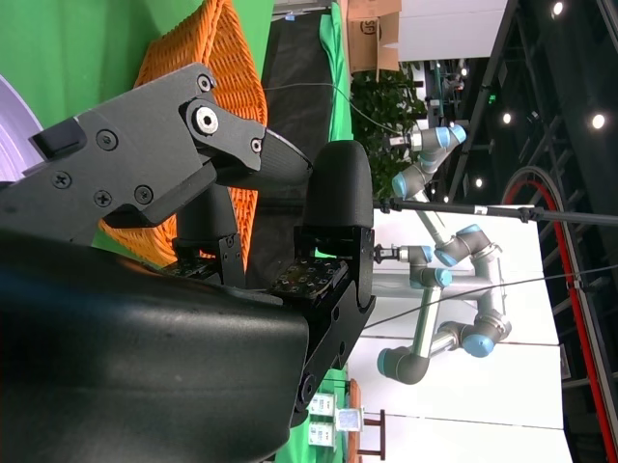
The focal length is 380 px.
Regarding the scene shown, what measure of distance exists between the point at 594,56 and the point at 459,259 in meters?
2.866

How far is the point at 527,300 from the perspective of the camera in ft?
6.048

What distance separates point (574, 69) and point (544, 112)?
59.8 cm

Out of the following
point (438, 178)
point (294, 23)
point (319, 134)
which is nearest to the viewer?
point (319, 134)

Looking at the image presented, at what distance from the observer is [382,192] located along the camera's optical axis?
14.318 feet

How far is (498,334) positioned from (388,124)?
3.291 m

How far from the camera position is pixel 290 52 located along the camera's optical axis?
122.7 centimetres

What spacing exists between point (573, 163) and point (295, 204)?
160.46 inches

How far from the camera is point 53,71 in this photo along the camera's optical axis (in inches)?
11.44

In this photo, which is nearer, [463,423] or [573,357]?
[463,423]

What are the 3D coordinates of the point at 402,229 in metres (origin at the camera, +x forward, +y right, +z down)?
(2.126, 0.500, -0.008)

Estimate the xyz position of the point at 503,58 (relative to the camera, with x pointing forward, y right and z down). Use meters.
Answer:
(4.820, 2.466, -2.242)

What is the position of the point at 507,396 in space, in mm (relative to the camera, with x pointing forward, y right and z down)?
(1758, 918, 790)

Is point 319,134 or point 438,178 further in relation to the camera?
point 438,178

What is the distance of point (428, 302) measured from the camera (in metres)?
1.451

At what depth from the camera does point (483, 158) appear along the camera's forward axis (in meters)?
5.596

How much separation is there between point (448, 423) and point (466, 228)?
0.945 m

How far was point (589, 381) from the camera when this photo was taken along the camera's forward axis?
3.594m

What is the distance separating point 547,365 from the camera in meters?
1.755

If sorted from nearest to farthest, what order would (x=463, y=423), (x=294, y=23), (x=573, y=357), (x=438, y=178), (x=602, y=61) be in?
(x=294, y=23), (x=463, y=423), (x=602, y=61), (x=573, y=357), (x=438, y=178)

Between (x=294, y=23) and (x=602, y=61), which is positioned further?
(x=602, y=61)

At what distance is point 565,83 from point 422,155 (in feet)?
10.885

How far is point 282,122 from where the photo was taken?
1.128 metres
